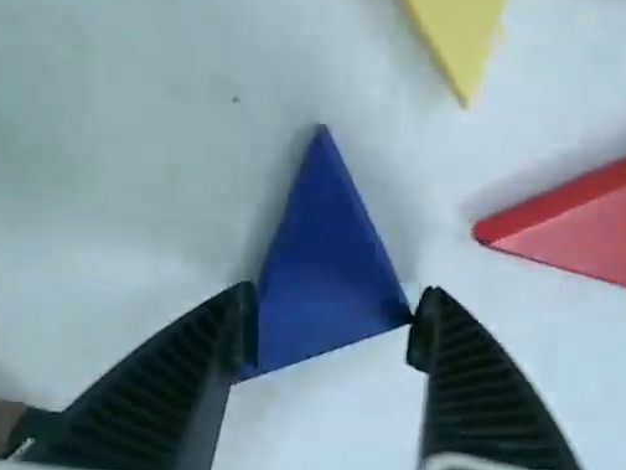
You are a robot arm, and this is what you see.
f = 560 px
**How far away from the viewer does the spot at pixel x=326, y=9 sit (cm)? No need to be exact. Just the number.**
10

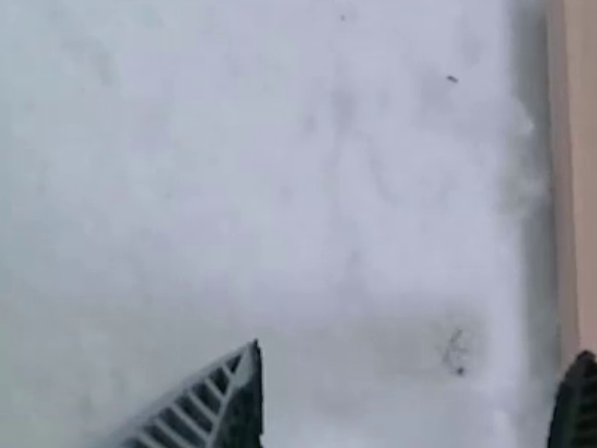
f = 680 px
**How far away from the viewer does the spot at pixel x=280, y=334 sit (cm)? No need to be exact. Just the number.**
14

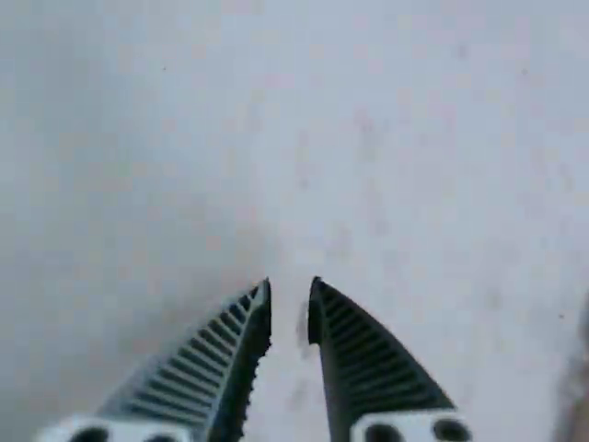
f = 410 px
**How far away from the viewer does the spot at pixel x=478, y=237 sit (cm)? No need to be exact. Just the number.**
16

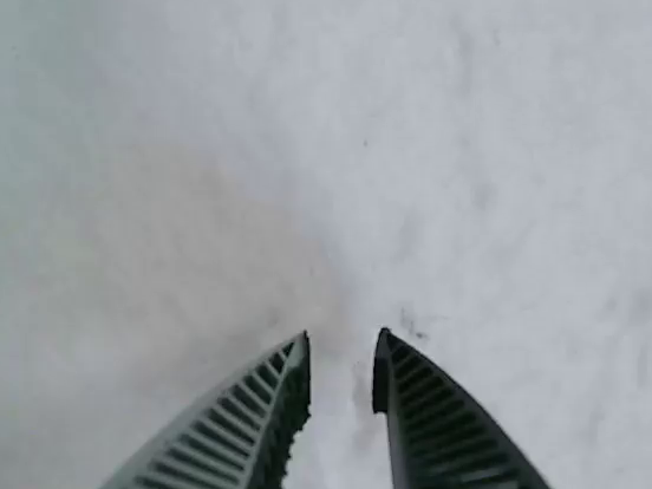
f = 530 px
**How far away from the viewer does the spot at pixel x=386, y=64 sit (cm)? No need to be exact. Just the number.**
13

